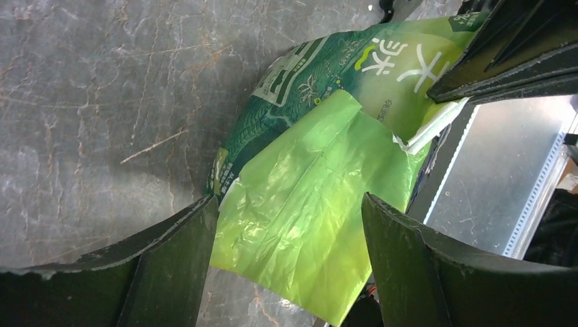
Q: Judging from the image, how far is point 111,25 from point 163,63 (m)?
A: 0.049
Q: closer to camera: point 163,63 or point 313,214?
A: point 313,214
Q: Point 37,166 is how far from the camera (m)?
A: 0.250
Q: In this picture, how far from the camera is point 277,145 (m)?
A: 0.167
Q: depth from camera for point 63,181
[m]
A: 0.261
Q: How far is it from point 313,214 over to point 63,181 (m)?
A: 0.234
